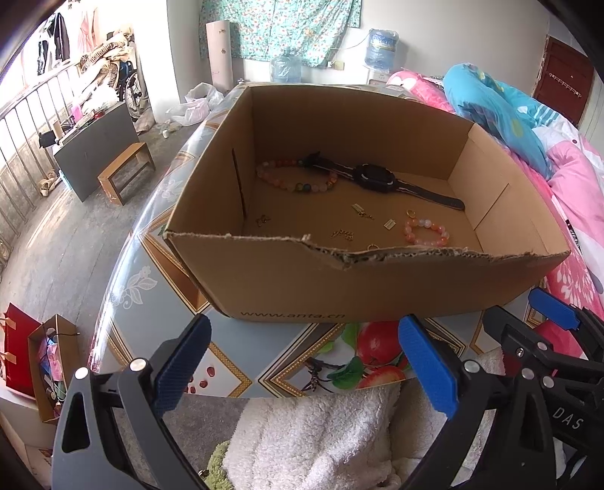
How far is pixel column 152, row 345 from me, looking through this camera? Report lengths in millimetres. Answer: 155 mm
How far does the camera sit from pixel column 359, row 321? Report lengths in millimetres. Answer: 176 mm
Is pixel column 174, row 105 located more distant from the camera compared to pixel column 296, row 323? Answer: yes
